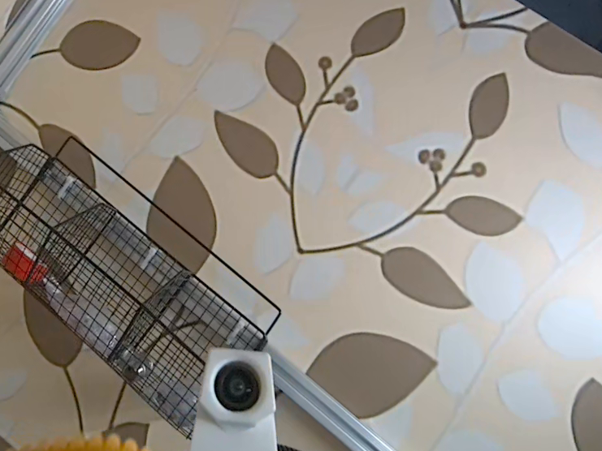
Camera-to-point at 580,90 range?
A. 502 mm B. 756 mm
B.
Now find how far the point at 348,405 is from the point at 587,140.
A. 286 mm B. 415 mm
B.
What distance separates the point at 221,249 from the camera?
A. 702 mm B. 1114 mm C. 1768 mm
A.
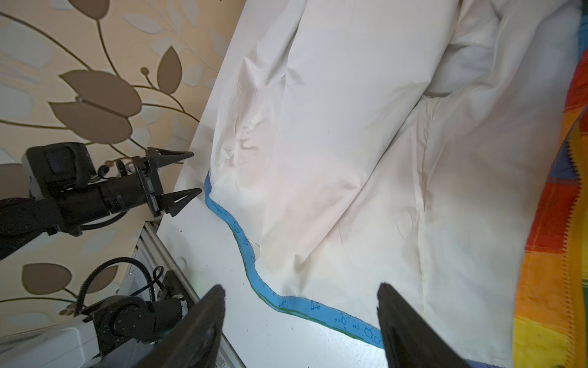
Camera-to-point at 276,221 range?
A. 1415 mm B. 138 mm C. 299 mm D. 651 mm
C.
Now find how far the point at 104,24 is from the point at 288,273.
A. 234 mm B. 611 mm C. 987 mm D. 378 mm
B.
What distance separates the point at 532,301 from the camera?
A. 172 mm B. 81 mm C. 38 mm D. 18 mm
A.
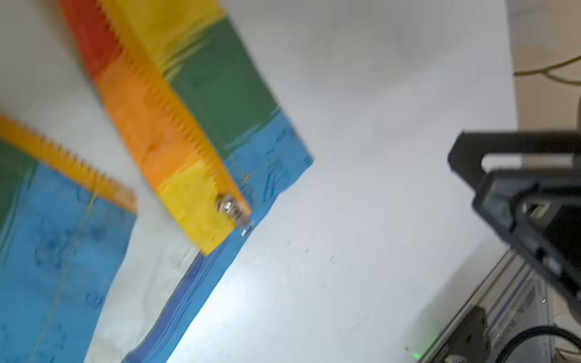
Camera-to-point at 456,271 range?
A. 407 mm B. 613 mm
A.
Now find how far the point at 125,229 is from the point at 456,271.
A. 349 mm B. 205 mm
A.
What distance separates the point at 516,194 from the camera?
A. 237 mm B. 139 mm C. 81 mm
B.
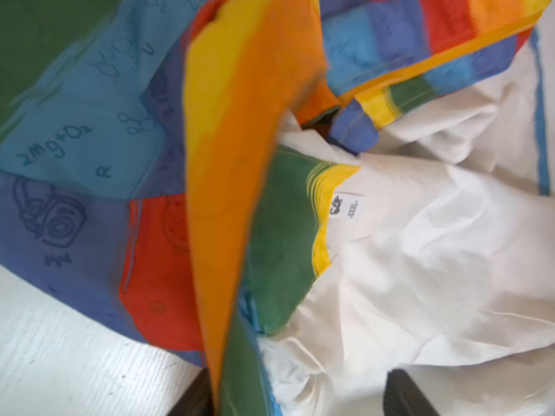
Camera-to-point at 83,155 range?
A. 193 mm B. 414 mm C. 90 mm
A.
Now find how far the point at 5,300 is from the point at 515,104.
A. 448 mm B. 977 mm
A.
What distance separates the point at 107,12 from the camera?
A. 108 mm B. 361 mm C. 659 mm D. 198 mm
D.
